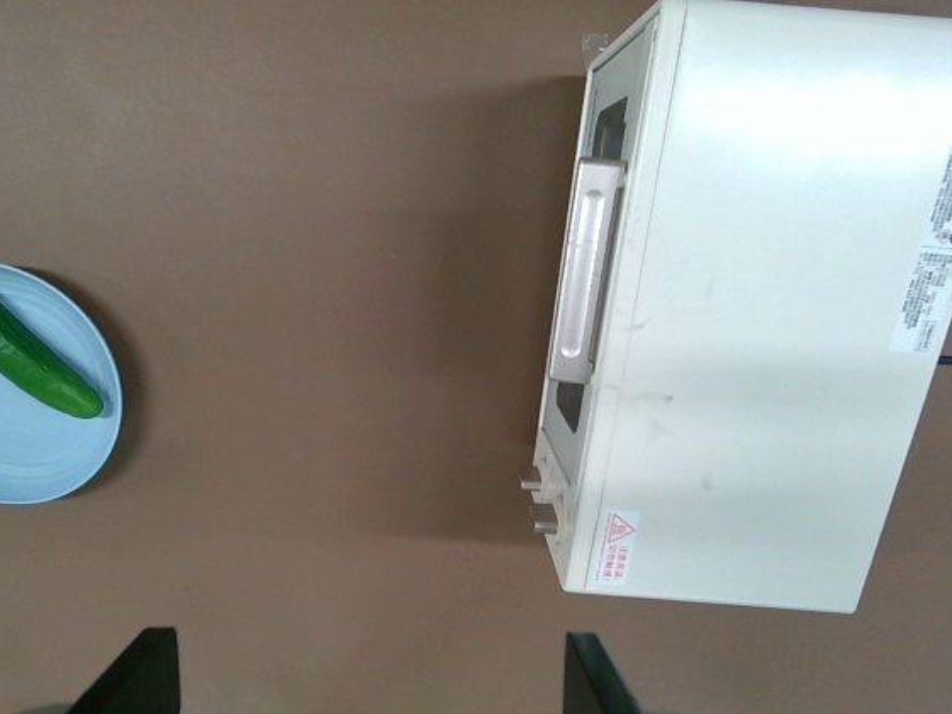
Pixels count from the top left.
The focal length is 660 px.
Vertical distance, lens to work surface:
23.1 inches
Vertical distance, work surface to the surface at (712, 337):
8.2 inches
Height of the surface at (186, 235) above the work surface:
0.0 inches
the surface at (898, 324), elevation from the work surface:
8.3 inches
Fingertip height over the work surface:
17.9 inches
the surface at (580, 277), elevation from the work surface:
7.5 inches
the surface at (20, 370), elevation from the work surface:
1.7 inches
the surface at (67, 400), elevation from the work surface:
1.4 inches
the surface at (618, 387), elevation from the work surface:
8.2 inches
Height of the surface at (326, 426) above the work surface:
0.0 inches
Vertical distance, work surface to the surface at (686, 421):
8.2 inches
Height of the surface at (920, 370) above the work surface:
8.3 inches
